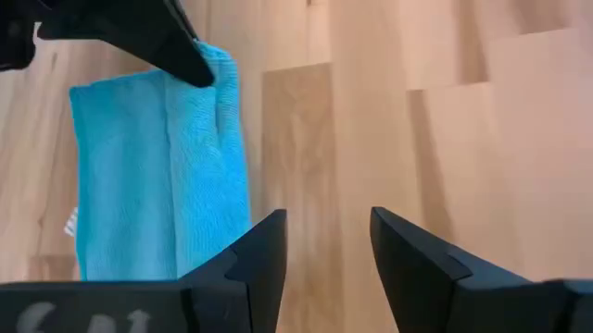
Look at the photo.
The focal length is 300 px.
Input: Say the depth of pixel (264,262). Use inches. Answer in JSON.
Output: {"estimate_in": 3}
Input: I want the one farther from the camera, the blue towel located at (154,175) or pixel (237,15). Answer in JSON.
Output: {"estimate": "pixel (237,15)"}
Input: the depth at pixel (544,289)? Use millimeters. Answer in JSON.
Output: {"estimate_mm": 38}
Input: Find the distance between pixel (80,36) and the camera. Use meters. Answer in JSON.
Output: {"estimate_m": 0.16}
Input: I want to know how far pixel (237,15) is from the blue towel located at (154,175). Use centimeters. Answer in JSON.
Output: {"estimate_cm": 13}
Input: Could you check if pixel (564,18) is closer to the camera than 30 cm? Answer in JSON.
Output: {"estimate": true}
